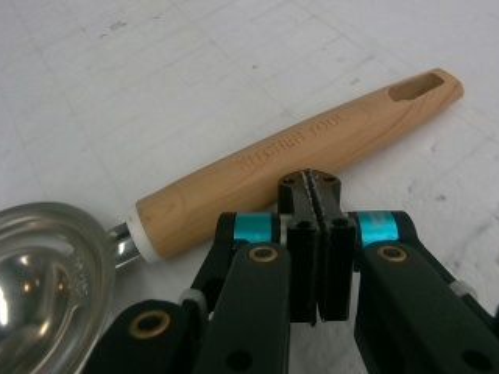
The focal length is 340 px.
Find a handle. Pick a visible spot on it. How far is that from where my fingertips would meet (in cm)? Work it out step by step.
Where the fingertips would meet: at (297, 206), depth ≈ 11.2 cm
Handle: at (173, 217), depth ≈ 10.4 cm
Ahead = object depth - fingertip depth = 10.4 - 11.2 = -0.8 cm
Right of the fingertips ≈ -3.9 cm
Down from the fingertips ≈ 0.3 cm
Straight-line distance = √(ahead² + right² + down²) = √((-0.8)² + (-3.9)² + 0.3²) = 4.0 cm
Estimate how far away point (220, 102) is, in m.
0.139
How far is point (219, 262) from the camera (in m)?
0.073
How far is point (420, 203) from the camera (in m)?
0.108
